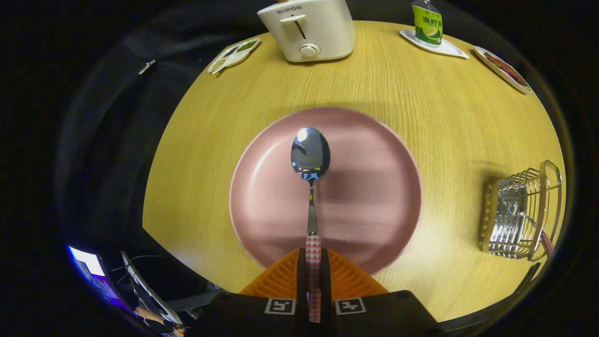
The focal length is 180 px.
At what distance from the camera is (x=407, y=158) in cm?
14.1

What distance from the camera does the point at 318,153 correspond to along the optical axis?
17.7 cm

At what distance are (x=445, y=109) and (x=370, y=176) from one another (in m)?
0.157

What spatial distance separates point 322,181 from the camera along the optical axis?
7.14 inches

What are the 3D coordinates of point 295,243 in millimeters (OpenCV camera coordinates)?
(-5, 87, 168)

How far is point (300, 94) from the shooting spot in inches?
9.68

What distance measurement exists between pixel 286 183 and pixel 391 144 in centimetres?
11.8

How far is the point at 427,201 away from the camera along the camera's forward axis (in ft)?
0.465

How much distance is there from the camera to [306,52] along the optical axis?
0.734ft

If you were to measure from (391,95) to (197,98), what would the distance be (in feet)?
1.413

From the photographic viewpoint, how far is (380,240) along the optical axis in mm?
140

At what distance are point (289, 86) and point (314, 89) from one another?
0.151ft

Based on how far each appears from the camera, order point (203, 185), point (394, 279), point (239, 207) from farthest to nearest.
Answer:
point (203, 185)
point (239, 207)
point (394, 279)

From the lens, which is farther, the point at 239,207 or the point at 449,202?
the point at 239,207

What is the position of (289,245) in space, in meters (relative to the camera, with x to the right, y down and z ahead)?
(-0.012, 0.090, 0.168)

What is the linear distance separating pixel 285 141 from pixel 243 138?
84 millimetres

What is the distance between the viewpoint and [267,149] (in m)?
0.202

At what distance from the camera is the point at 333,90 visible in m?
0.229

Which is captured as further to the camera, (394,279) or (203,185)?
(203,185)

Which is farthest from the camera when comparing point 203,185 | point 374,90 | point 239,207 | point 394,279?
point 203,185

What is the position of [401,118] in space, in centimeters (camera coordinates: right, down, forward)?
(12.0, -7.2, 18.2)

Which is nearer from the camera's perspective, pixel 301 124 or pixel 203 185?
pixel 301 124
